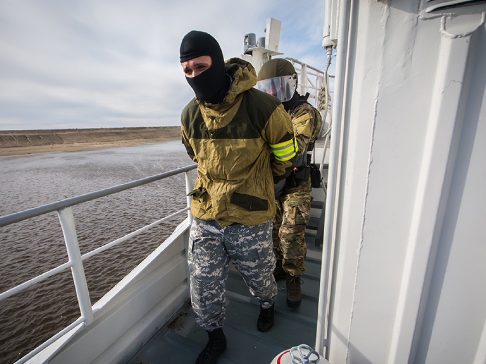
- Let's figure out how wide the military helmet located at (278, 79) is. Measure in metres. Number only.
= 0.26
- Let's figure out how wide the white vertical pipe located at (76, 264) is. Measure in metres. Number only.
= 0.05
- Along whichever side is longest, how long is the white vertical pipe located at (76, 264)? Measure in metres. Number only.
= 0.59
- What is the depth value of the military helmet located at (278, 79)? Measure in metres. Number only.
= 2.01
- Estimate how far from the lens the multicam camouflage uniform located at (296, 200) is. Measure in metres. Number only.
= 2.08
